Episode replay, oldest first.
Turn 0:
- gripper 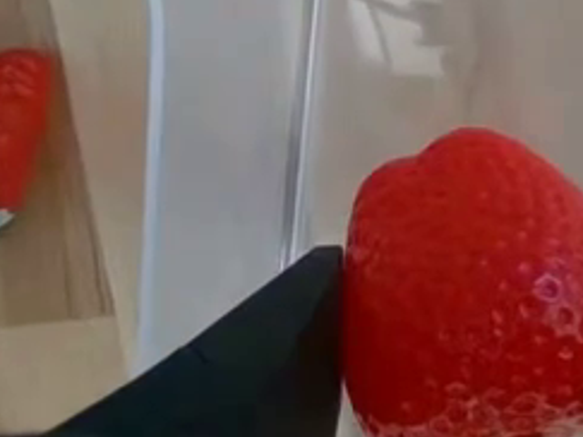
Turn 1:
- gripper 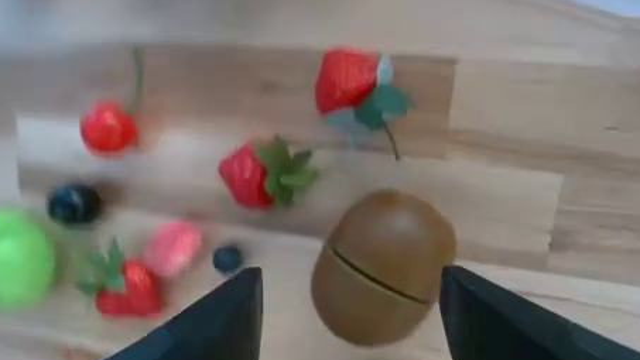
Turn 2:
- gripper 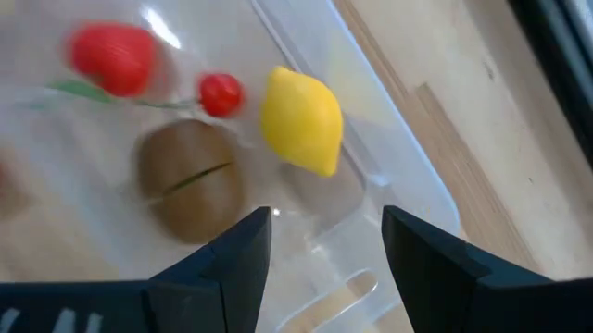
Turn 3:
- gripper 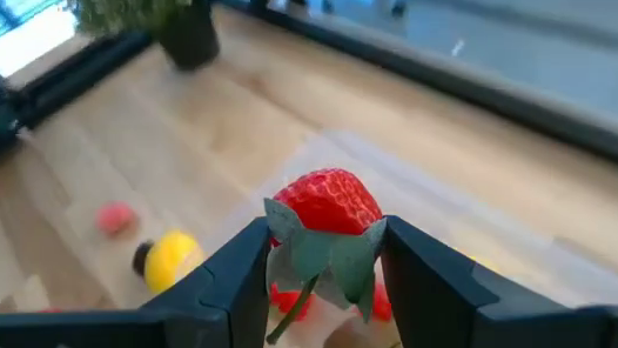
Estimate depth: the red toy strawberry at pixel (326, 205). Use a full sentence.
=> The red toy strawberry at pixel (326, 205) lies at roughly 99 mm from the camera.
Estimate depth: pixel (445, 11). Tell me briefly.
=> From the lens, pixel (445, 11) is about 1911 mm away.
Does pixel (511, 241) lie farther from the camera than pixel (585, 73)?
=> No
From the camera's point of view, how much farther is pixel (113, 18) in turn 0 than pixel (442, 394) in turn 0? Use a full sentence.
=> Pixel (113, 18) in turn 0 is farther from the camera than pixel (442, 394) in turn 0 by 68 mm.
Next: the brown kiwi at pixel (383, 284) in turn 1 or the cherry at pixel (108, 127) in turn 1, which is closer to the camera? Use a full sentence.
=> From the camera's viewpoint, the closer of the brown kiwi at pixel (383, 284) in turn 1 and the cherry at pixel (108, 127) in turn 1 is the brown kiwi.
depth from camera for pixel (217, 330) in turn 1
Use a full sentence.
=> Measured from the camera, pixel (217, 330) in turn 1 is 70 mm away.
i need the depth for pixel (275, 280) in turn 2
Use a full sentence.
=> The estimated depth of pixel (275, 280) in turn 2 from the camera is 208 mm.
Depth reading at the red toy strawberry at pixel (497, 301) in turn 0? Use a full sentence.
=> The camera sees the red toy strawberry at pixel (497, 301) in turn 0 at a depth of 85 mm.
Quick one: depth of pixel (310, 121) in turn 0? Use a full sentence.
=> The range from the camera to pixel (310, 121) in turn 0 is 151 mm.
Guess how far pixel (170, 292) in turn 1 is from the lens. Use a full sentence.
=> The camera is separated from pixel (170, 292) in turn 1 by 241 mm.
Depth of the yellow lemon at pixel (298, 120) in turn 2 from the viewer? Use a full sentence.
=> The camera sees the yellow lemon at pixel (298, 120) in turn 2 at a depth of 149 mm.
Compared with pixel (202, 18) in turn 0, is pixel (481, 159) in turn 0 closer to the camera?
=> Yes
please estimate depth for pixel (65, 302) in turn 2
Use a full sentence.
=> Measured from the camera, pixel (65, 302) in turn 2 is 35 mm away.
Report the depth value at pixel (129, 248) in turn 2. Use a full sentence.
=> Pixel (129, 248) in turn 2 lies at roughly 200 mm from the camera.
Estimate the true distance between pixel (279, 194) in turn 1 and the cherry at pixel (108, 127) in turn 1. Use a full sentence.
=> Between pixel (279, 194) in turn 1 and the cherry at pixel (108, 127) in turn 1, the distance is 89 mm.
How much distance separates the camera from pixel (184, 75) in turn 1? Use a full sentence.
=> The distance between the lens and pixel (184, 75) in turn 1 is 225 mm.
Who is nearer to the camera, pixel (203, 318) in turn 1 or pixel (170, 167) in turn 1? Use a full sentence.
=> Between pixel (170, 167) in turn 1 and pixel (203, 318) in turn 1, the nearer to the camera turns out to be pixel (203, 318) in turn 1.
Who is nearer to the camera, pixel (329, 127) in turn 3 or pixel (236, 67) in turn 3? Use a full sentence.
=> Of pixel (329, 127) in turn 3 and pixel (236, 67) in turn 3, the lower depth value goes to pixel (329, 127) in turn 3.
